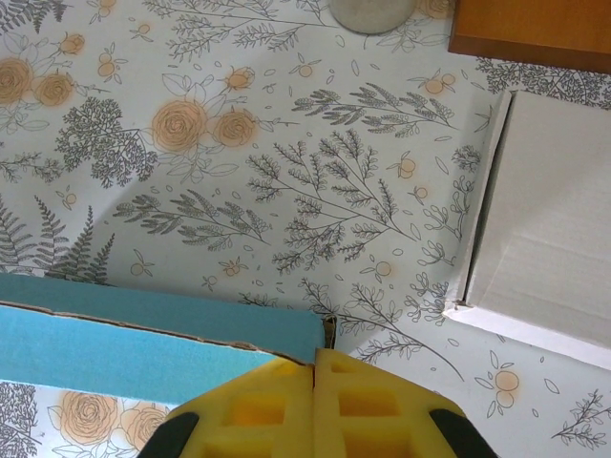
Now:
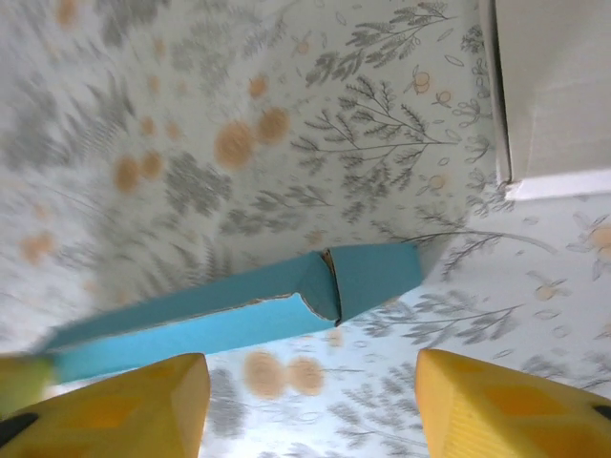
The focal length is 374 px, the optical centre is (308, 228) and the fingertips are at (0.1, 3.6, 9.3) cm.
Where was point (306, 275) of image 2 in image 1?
[311, 337]
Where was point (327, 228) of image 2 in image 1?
[251, 265]
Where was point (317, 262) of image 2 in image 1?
[320, 327]
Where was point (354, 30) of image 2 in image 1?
[364, 85]
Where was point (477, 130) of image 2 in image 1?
[438, 238]
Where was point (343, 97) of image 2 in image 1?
[325, 141]
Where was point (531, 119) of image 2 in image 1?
[500, 255]
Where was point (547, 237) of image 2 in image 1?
[462, 362]
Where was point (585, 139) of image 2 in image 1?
[536, 293]
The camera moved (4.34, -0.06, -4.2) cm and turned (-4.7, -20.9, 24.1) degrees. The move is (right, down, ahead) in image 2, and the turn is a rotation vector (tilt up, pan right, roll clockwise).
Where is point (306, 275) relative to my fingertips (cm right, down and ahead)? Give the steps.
Match in image 1: (311, 337)
Lens distortion: small
With the camera's turn undone = (311, 337) rotated by (4.7, 20.9, -24.1) degrees = (492, 272)
Disparity in x = 492 - 306 = 186 px
Pixels from centre = 492 - 308 = 184 px
Depth = (focal length · move right - pixels from centre · move ahead) / disparity = (374 · 4.34 - 184 · (-4.2)) / 186 = (1623.16 - (-772.8)) / 186 = 2395.96 / 186 = 12.9 cm
Right of the camera = (x - centre x) · depth / focal length = (306 - 308) · 12.9 / 374 = -0.1 cm
Down from the camera = (y - centre y) · depth / focal length = (275 - 228) · 12.9 / 374 = 1.6 cm
From the fingertips = (right, down, depth) - fingertips = (-0.1, 1.6, 12.9) - (0.1, 3.6, 9.3) = (-0.2, -2.0, 3.6) cm
Between the fingers? no
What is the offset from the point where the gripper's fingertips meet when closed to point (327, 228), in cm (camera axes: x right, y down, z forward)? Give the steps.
Match in image 1: (251, 265)
Lens distortion: small
With the camera's turn undone = (251, 265) rotated by (4.7, 20.9, -24.1) degrees = (399, 227)
Disparity in x = 399 - 327 = 72 px
Pixels from centre = 399 - 308 = 91 px
Depth = (focal length · move right - pixels from centre · move ahead) / disparity = (374 · 4.34 - 91 · (-4.2)) / 72 = (1623.16 - (-382.2)) / 72 = 2005.36 / 72 = 27.9 cm
Right of the camera = (x - centre x) · depth / focal length = (327 - 308) · 27.9 / 374 = 1.4 cm
Down from the camera = (y - centre y) · depth / focal length = (228 - 228) · 27.9 / 374 = 0.0 cm
From the fingertips = (right, down, depth) - fingertips = (1.4, 0.0, 27.9) - (0.1, 3.6, 9.3) = (1.3, -3.6, 18.6) cm
Between the fingers? no
